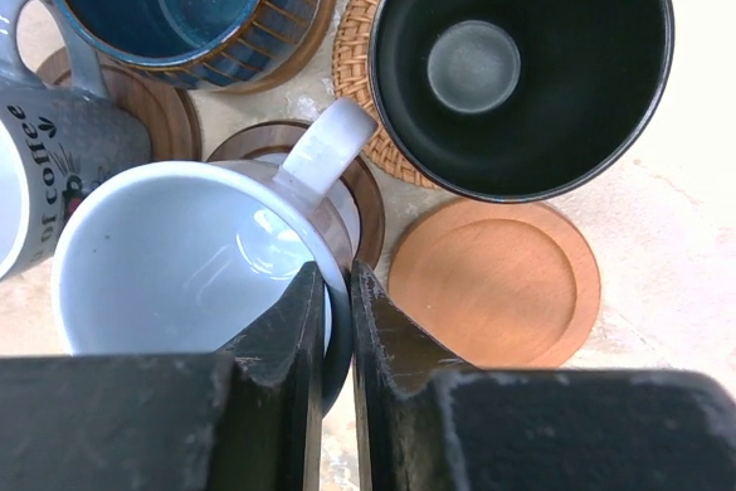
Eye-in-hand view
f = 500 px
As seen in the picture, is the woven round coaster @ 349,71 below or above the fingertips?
In the picture, the woven round coaster @ 349,71 is above the fingertips.
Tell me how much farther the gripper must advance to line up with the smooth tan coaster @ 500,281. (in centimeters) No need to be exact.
Estimated 3 cm.
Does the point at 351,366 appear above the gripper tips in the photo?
No.
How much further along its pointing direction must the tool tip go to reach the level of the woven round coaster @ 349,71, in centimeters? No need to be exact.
Around 9 cm forward.
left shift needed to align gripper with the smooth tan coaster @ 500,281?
no
